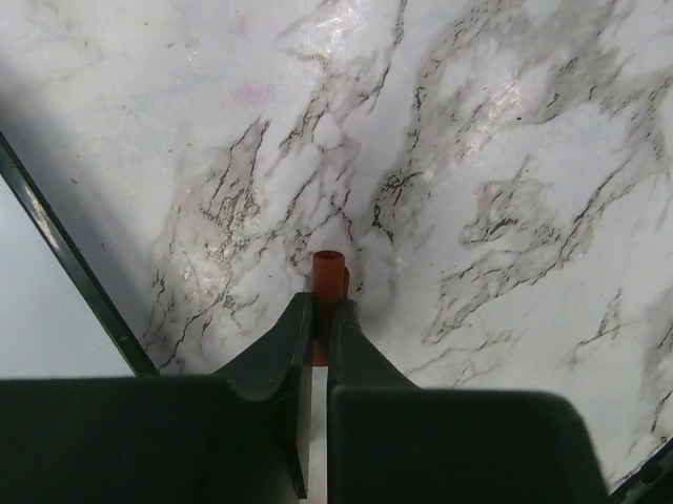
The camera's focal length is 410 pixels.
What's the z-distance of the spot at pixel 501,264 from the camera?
14.9 centimetres
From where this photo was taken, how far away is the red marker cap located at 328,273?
14.3 centimetres
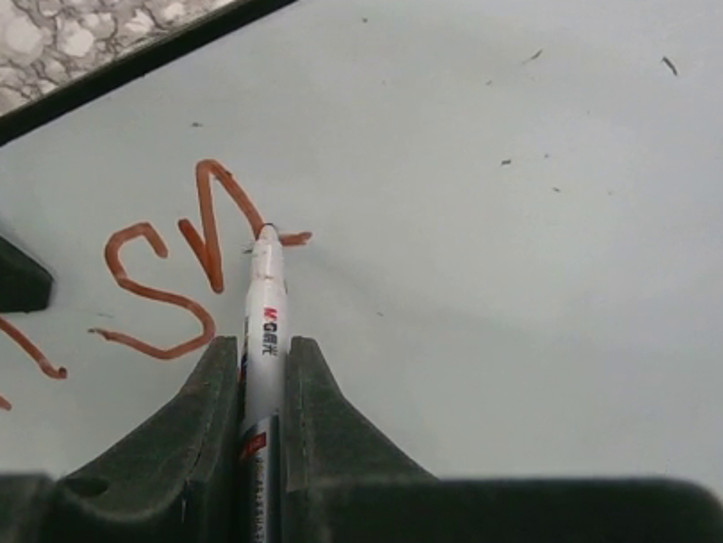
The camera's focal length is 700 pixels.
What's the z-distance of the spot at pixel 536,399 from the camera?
24.2 centimetres
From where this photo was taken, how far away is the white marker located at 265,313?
14.8 centimetres
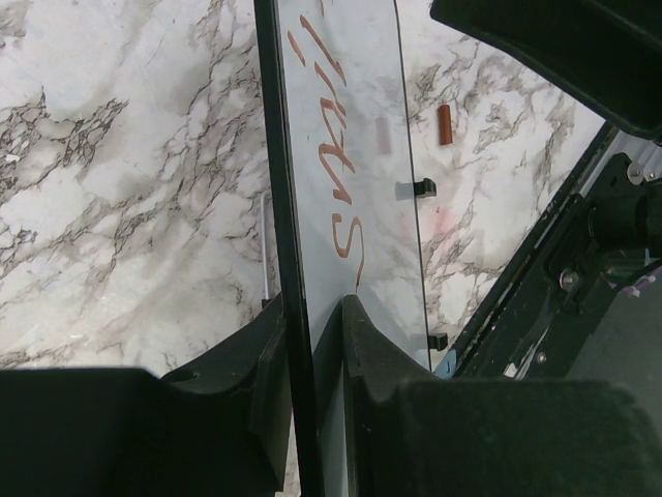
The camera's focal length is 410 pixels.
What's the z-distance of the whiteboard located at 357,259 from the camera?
17.3 centimetres
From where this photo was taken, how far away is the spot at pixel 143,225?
32.4 centimetres
